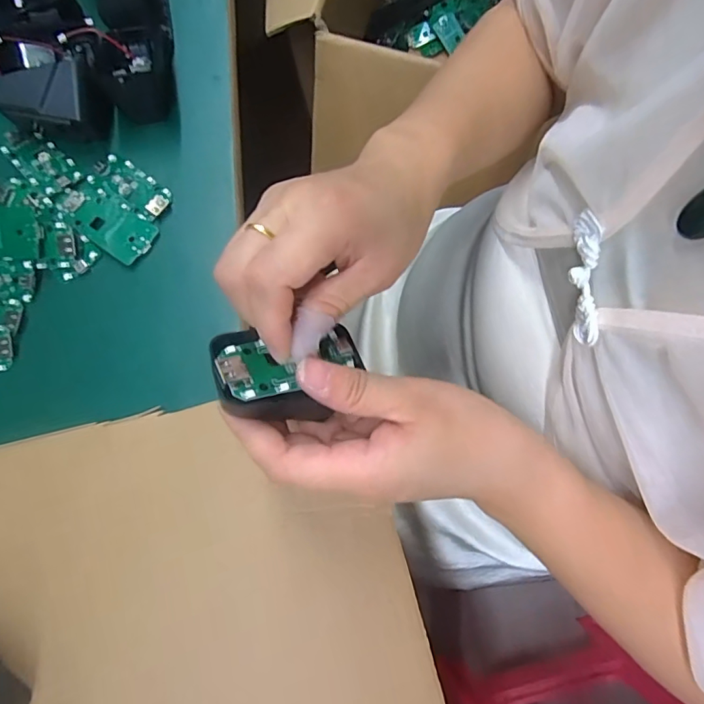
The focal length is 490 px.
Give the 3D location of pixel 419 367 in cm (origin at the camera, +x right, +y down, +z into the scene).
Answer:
(5.0, 1.1, 36.1)

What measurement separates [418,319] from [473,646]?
0.84 m

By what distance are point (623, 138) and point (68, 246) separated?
0.32 metres

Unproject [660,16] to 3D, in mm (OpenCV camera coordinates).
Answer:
(129, -140, 204)

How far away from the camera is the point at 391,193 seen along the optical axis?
0.22 metres

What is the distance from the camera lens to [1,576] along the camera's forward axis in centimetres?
26.7

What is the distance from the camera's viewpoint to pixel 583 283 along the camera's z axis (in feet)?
0.79

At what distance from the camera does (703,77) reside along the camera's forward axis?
6.80 inches

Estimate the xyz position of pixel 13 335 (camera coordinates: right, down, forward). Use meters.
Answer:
(-0.215, -0.011, 0.310)

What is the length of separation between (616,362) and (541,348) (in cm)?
6.1

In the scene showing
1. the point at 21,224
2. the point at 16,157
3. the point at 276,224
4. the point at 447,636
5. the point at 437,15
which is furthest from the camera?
the point at 447,636

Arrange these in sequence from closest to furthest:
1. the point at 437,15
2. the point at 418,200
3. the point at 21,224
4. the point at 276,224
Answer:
the point at 276,224 < the point at 418,200 < the point at 21,224 < the point at 437,15

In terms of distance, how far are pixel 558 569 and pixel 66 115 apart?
0.40 metres

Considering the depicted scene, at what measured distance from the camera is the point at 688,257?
0.20 m

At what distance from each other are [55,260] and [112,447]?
0.13m

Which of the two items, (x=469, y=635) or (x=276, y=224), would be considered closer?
(x=276, y=224)

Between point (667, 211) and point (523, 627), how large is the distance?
0.95m

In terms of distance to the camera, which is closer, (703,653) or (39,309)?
(703,653)

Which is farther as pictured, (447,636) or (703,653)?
(447,636)

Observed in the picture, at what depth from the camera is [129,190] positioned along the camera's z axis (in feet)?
1.12

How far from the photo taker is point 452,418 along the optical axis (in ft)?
0.66

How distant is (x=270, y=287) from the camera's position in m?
0.19

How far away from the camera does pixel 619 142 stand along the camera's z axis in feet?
0.66
